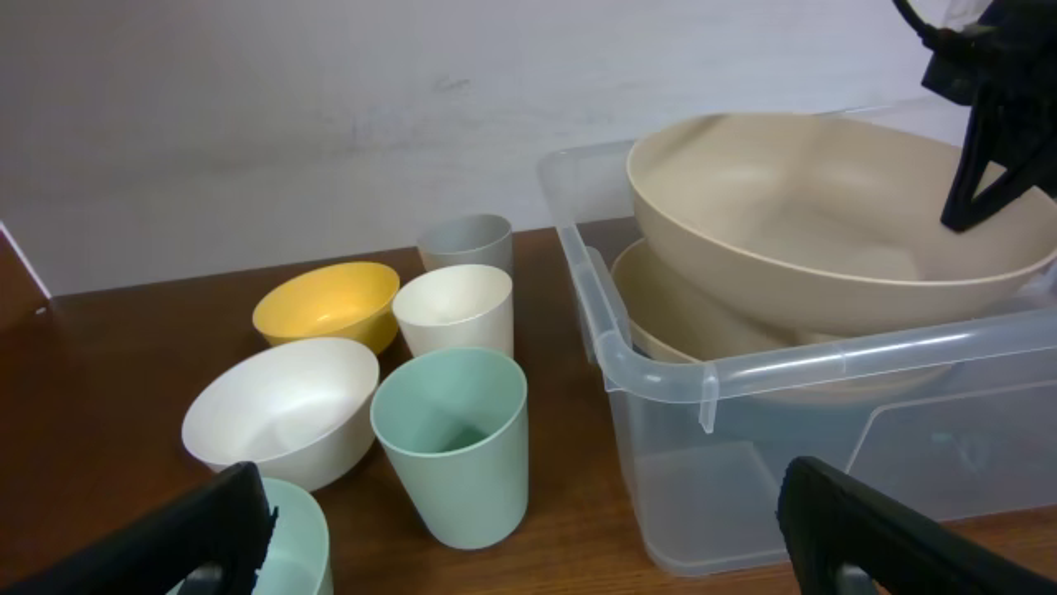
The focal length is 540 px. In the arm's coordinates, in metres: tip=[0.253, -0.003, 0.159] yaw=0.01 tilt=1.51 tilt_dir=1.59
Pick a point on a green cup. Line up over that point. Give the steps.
Green cup: pixel (450, 407)
Spot straight below the gripper: below the picture
Offset right in the picture ~ -0.058 m
Offset up in the picture ~ 0.161 m
Picture right, in the arm's axes = (cos(yaw), sin(yaw)) = (cos(0.01), sin(0.01)) = (1.000, 0.010)
Picture up, in the arm's axes = (-sin(yaw), cos(yaw)) = (-0.010, 1.000)
Move = offset right * picture right + offset up * picture up = -0.058 * (1.000, 0.010) + 0.161 * (-0.010, 1.000) = (-0.060, 0.160) m
New position = tip + move = (0.253, -0.003) + (-0.060, 0.160) = (0.193, 0.157) m
Distance to move = sqrt((-0.060)**2 + 0.160**2) = 0.171 m
Lined up to begin with (within 0.02 m)? 0.171 >= 0.02, so no
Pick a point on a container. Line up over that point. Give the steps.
Container: pixel (948, 443)
Spot straight below the gripper: below the picture
Offset right in the picture ~ 0.153 m
Offset up in the picture ~ 0.086 m
Picture right, in the arm's axes = (cos(yaw), sin(yaw)) = (cos(0.01), sin(0.01)) = (1.000, 0.010)
Picture up, in the arm's axes = (-sin(yaw), cos(yaw)) = (-0.010, 1.000)
Move = offset right * picture right + offset up * picture up = 0.153 * (1.000, 0.010) + 0.086 * (-0.010, 1.000) = (0.152, 0.088) m
New position = tip + move = (0.253, -0.003) + (0.152, 0.088) = (0.405, 0.085) m
Distance to move = sqrt(0.152**2 + 0.088**2) = 0.176 m
Lined up to begin with (within 0.02 m)? 0.176 >= 0.02, so no
